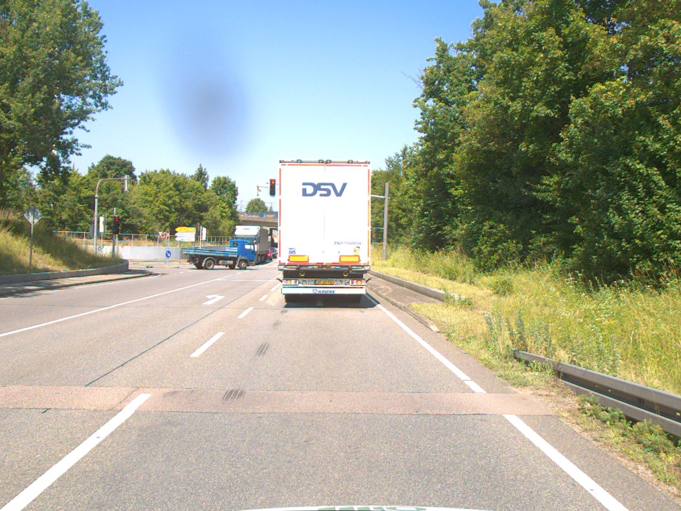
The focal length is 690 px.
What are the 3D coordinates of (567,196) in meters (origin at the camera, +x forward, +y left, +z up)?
(20.78, -6.84, 1.69)

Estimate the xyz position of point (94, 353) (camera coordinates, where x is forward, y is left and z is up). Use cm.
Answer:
(1006, 361, -137)

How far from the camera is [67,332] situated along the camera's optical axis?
12600 mm

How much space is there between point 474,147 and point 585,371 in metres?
19.1

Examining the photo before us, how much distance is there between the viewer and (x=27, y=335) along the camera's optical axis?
39.3 feet

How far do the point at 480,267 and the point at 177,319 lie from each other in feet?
45.8

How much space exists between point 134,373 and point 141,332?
4.22m

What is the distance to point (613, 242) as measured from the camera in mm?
15680

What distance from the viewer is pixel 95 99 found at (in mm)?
35931

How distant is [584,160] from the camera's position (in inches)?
749

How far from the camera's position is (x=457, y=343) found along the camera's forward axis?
1197 cm

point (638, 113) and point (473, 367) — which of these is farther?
point (638, 113)

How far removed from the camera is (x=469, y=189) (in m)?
29.4

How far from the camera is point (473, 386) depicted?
316 inches

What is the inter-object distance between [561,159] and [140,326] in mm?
12989

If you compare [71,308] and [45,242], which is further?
[45,242]

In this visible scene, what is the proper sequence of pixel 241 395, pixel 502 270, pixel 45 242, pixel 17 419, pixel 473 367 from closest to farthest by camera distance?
1. pixel 17 419
2. pixel 241 395
3. pixel 473 367
4. pixel 502 270
5. pixel 45 242

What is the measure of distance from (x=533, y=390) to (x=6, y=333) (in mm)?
9137

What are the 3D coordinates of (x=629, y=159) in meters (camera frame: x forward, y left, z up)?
(15.34, -6.44, 2.05)

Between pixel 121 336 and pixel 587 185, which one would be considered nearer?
pixel 121 336

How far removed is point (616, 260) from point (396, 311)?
5445 mm

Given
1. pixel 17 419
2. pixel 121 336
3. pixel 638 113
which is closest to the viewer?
pixel 17 419

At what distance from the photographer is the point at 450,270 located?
28.3 metres
